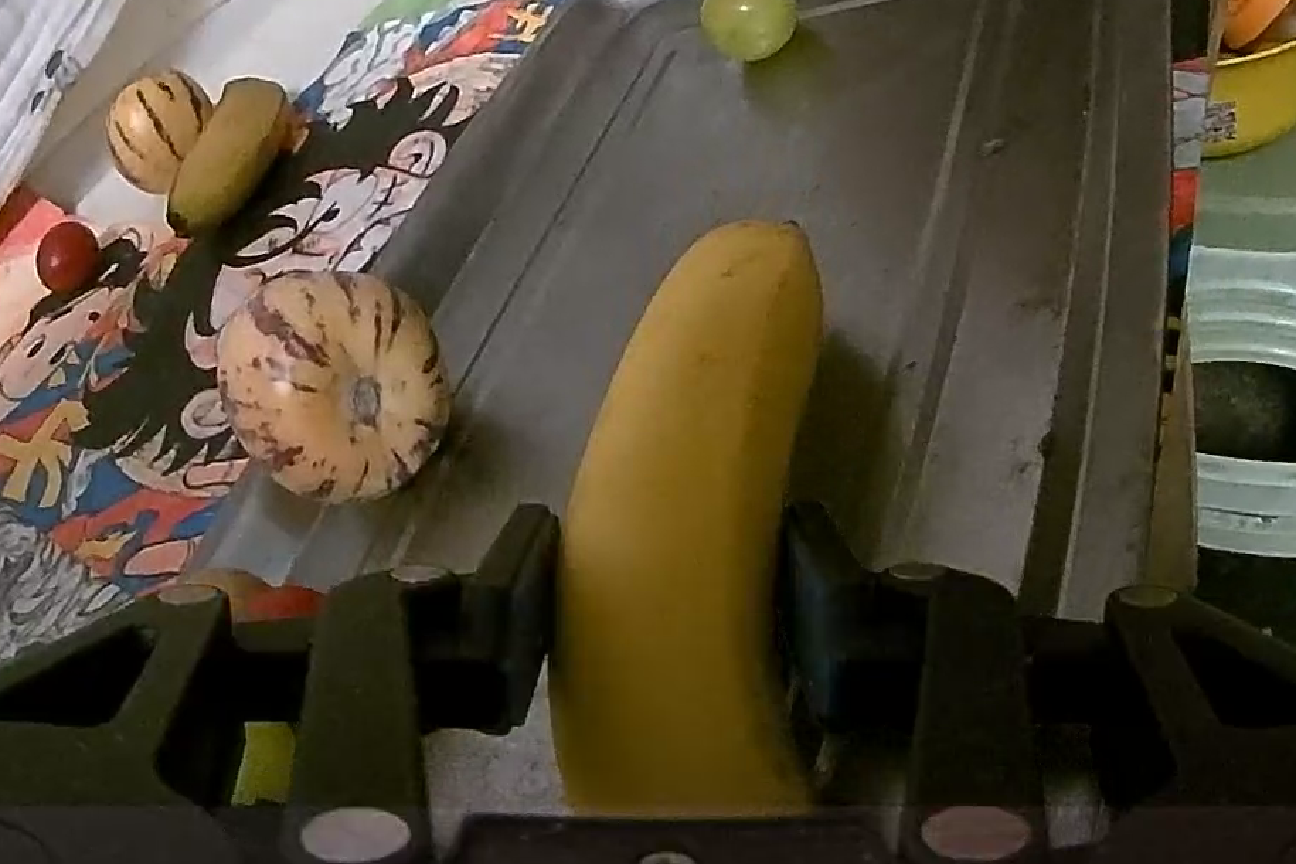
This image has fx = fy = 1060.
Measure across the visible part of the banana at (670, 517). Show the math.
Real size ≈ 2.7 cm
Edges: (565, 515), (779, 521)
Apparent size = √((779 - 565)² + (521 - 515)²) = 214 px
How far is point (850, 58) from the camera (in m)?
0.271
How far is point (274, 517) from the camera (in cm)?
23.7
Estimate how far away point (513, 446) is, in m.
0.227
